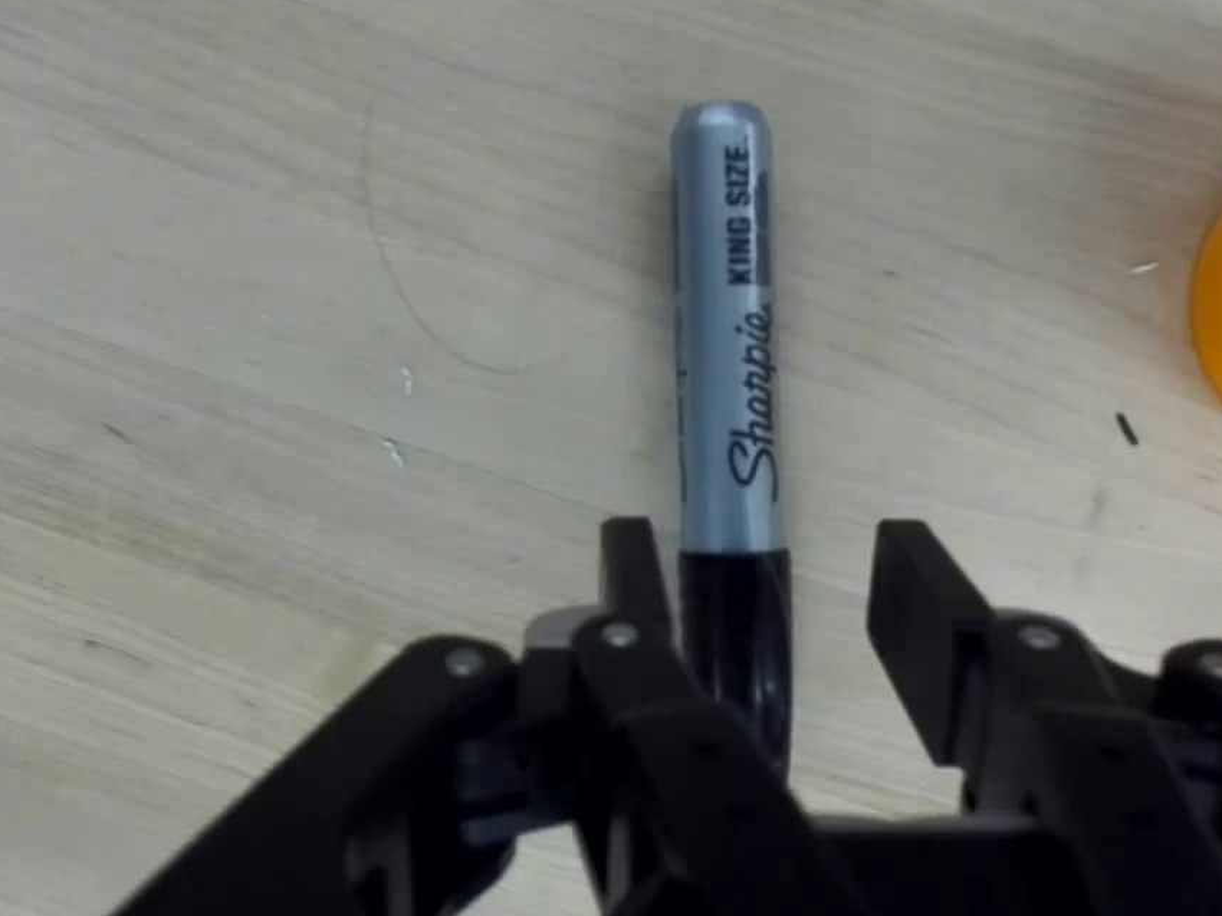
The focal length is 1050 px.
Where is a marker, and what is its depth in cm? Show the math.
Location: (735, 560)
Endpoints: (680, 437), (775, 434)
Apparent size = sqrt((775 - 680)**2 + (437 - 434)**2) = 95 px
True size ~ 1.9 cm
Distance = focal length * true size / apparent size = 1050 * 1.9 / 95 = 21.0 cm
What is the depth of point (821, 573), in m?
0.229
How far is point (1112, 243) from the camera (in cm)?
22.8
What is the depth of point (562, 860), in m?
0.229
